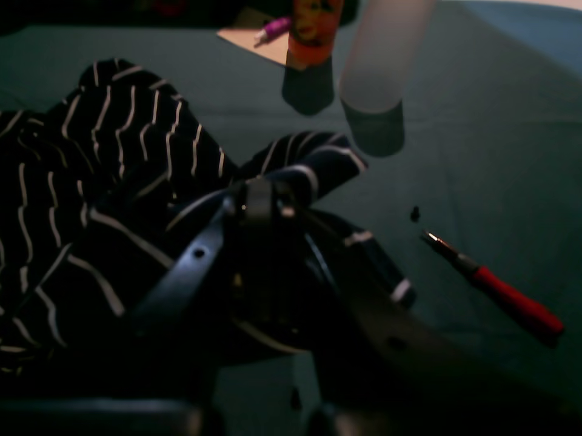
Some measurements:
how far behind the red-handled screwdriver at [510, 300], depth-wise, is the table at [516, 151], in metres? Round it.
0.09 meters
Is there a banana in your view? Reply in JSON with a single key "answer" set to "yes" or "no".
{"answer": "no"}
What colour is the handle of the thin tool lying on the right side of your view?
Red
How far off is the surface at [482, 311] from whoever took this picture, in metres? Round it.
0.33 meters
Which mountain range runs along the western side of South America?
The Andes run along the western side of South America.
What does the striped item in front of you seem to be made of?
Soft fabric
